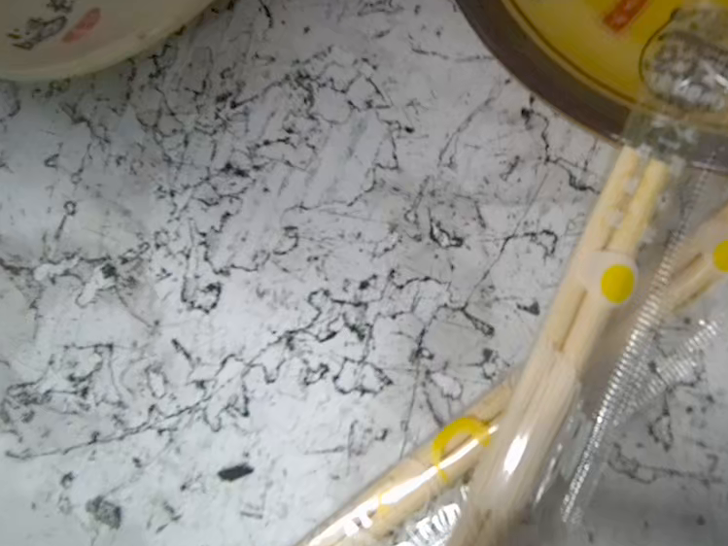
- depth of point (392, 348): 14.5 centimetres
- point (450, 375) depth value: 13.7 centimetres
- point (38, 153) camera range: 21.4 centimetres
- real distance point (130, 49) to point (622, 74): 11.4 centimetres
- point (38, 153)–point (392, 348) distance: 12.4 centimetres
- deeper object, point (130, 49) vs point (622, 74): point (130, 49)
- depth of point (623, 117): 11.1 centimetres
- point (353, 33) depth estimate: 16.4 centimetres
